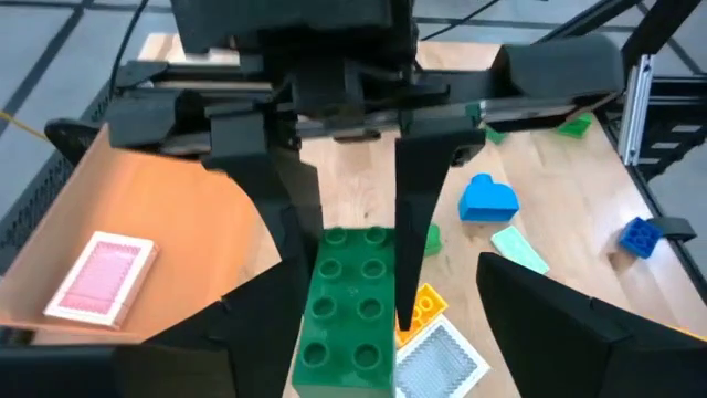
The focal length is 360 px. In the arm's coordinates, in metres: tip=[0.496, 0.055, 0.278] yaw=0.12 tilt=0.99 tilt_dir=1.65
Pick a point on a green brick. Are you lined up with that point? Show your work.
Green brick: at (345, 363)
Going straight down, the gripper lands at: (381, 293)
Error right in the picture ≈ -0.012 m
Error up in the picture ≈ -0.024 m
Picture right, in the arm's axes = (cos(yaw), sin(yaw)) = (cos(0.12), sin(0.12)) = (0.993, 0.120)
Picture up, in the arm's axes = (-sin(yaw), cos(yaw)) = (-0.120, 0.993)
Move = error right × picture right + error up × picture up = -0.012 × (0.993, 0.120) + (-0.024) × (-0.120, 0.993) = (-0.009, -0.025) m
Goal = tip + move = (0.496, 0.055) + (-0.009, -0.025) = (0.487, 0.030) m
Length of the move = √((-0.009)² + (-0.025)²) = 0.027 m
Lined up (within 0.02 m)? 0.027 ≥ 0.02, so no
